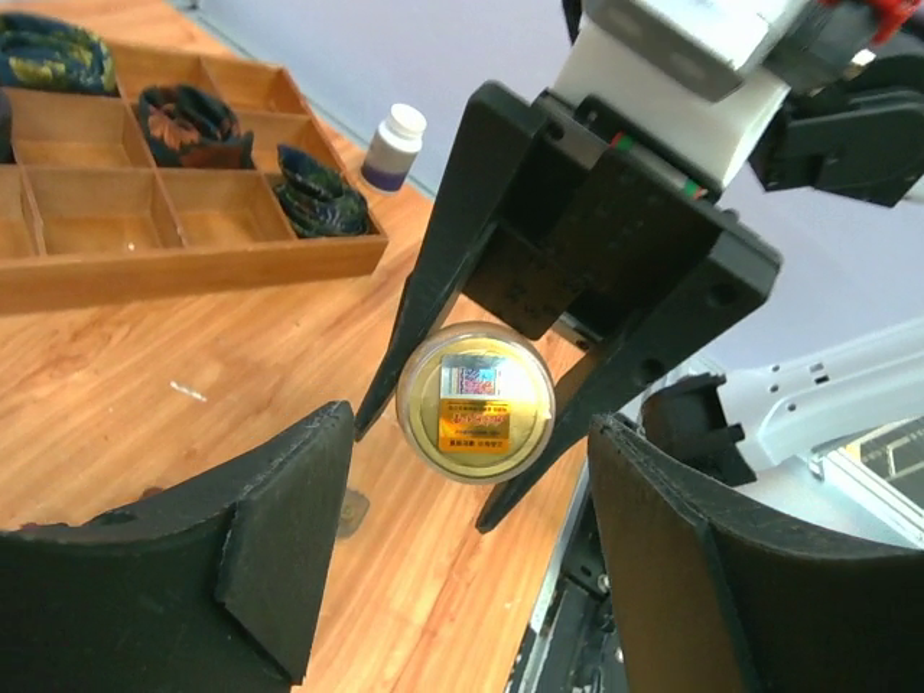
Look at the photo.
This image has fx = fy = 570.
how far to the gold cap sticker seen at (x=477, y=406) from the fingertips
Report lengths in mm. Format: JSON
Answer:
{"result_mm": 7}
